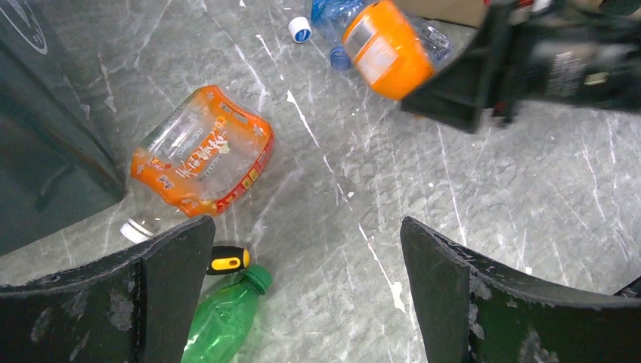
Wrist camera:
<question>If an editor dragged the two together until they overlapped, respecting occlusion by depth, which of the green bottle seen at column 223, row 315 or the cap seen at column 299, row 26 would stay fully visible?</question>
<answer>The green bottle</answer>
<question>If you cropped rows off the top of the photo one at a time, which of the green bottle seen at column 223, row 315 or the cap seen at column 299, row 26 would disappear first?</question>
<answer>The cap</answer>
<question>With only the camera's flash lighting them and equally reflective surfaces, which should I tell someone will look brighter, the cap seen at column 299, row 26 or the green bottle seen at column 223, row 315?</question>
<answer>The green bottle</answer>
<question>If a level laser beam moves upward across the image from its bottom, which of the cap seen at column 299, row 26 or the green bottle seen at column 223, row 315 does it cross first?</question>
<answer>The green bottle</answer>
